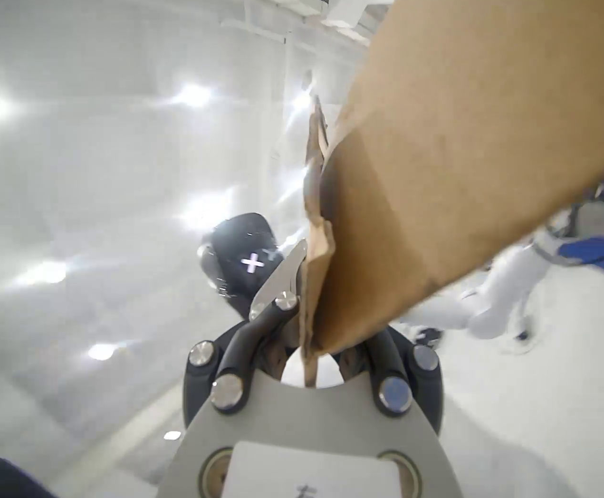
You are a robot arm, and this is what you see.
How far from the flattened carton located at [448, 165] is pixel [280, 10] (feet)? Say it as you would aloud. Fifteen feet
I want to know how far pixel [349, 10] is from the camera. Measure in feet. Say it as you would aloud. Ten feet
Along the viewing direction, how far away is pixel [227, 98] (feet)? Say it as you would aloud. Ten feet
